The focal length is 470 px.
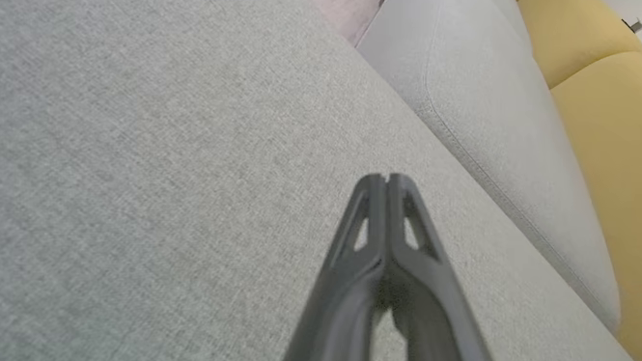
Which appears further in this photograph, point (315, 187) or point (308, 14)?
point (308, 14)

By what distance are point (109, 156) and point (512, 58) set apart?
103.4 centimetres

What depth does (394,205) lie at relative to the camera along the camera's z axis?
0.294 ft

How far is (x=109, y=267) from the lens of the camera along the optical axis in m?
0.156

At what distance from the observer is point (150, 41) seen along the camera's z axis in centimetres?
21.7

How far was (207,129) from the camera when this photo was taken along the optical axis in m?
0.211

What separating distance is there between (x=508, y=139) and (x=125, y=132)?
1.928 ft

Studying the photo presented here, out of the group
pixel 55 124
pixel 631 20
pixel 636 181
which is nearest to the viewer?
pixel 55 124

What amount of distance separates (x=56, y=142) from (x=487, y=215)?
1.068 feet

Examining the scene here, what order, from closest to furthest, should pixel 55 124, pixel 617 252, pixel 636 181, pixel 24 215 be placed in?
pixel 24 215
pixel 55 124
pixel 617 252
pixel 636 181

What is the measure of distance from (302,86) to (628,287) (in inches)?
32.23

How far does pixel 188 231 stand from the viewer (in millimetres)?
180

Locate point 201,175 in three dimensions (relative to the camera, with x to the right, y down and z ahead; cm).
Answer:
(-4.7, -0.2, 19.6)

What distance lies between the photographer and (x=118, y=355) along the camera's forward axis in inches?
5.72

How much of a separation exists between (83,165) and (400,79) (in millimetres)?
535

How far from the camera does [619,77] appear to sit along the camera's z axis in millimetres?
1306

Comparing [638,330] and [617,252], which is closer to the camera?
[638,330]

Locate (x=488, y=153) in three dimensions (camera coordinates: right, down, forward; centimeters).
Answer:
(22.4, -3.6, 61.2)

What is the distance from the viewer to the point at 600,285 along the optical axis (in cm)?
69.7

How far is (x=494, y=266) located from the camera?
1.109ft

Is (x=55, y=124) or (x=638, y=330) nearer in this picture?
(x=55, y=124)

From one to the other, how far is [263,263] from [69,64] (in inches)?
4.10

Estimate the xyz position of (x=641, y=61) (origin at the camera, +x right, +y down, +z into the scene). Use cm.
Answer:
(98.9, -36.9, 131.9)
